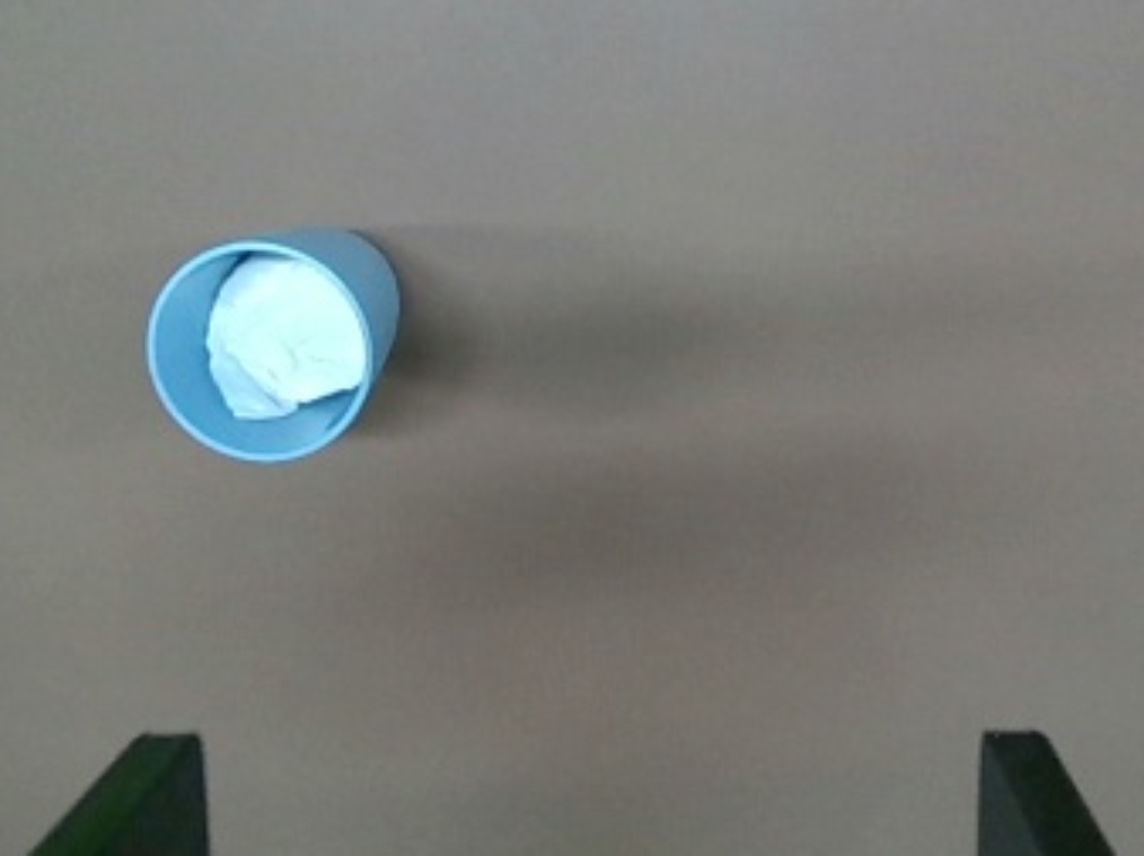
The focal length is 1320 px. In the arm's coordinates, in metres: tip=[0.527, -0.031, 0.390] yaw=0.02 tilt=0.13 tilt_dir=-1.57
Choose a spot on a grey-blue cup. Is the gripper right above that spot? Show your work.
Grey-blue cup: at (357, 268)
Where the gripper would land: (656, 213)
Error right in the image ≈ -0.111 m
Error up in the image ≈ -0.008 m
Image right, in the arm's axes = (cos(yaw), sin(yaw)) = (cos(0.02), sin(0.02)) = (1.000, 0.020)
Image up, in the arm's axes = (-sin(yaw), cos(yaw)) = (-0.020, 1.000)
Move = error right × image right + error up × image up = -0.111 × (1.000, 0.020) + (-0.008) × (-0.020, 1.000) = (-0.111, -0.010) m
Target = tip + move = (0.527, -0.031) + (-0.111, -0.010) = (0.416, -0.041) m
Distance to move = √((-0.111)² + (-0.010)²) = 0.111 m
Lined up (within 0.02 m)? 0.111 ≥ 0.02, so no
